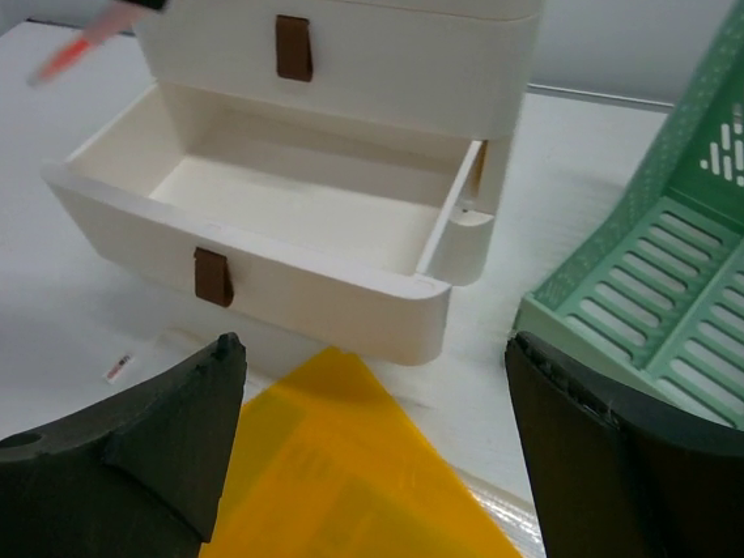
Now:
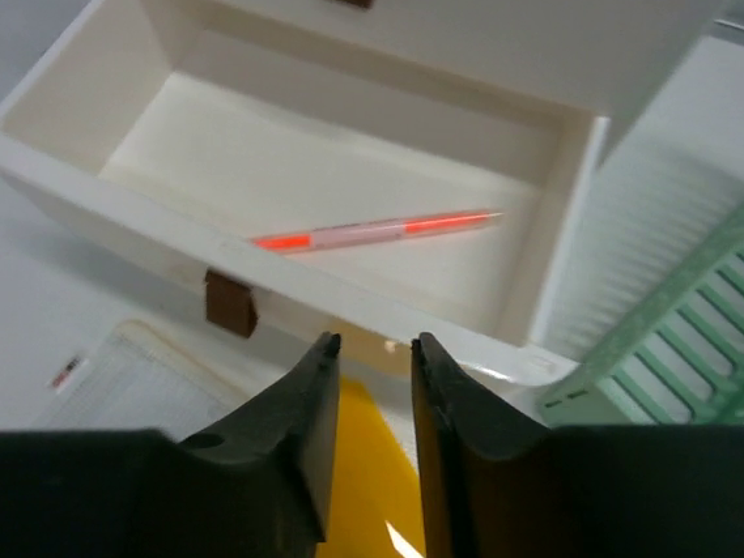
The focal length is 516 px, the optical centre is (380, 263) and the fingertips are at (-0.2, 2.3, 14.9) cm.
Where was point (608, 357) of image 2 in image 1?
[553, 298]
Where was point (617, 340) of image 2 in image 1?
[556, 287]
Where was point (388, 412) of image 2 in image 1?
[392, 383]
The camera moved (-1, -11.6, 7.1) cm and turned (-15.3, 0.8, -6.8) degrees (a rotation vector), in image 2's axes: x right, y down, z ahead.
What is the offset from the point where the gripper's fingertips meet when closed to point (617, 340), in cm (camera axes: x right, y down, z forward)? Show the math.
Same point in image 1: (556, 287)
Lens distortion: small
With the camera's turn undone = (556, 287) rotated by (15.3, -0.8, 6.8) degrees = (555, 169)
Disparity in y = 169 - 340 = -171 px
Pixels from centre = 169 - 263 = -94 px
Depth = (focal length * move down - pixels from centre * move ahead) / disparity = (516 * (-11.6) - (-94) * 7.1) / (-171) = (-5985.6 - (-667.4)) / (-171) = -5318.2 / (-171) = 31.1 cm
Right of the camera = (x - centre x) * depth / focal length = (617 - 380) * 31.1 / 516 = 14.3 cm
Down from the camera = (y - centre y) * depth / focal length = (340 - 263) * 31.1 / 516 = 4.6 cm
From the fingertips = (right, down, depth) - fingertips = (14.3, 4.6, 31.1) - (-0.2, 2.3, 14.9) = (14.5, 2.3, 16.2) cm
Would the fingertips close on that exact spot? no
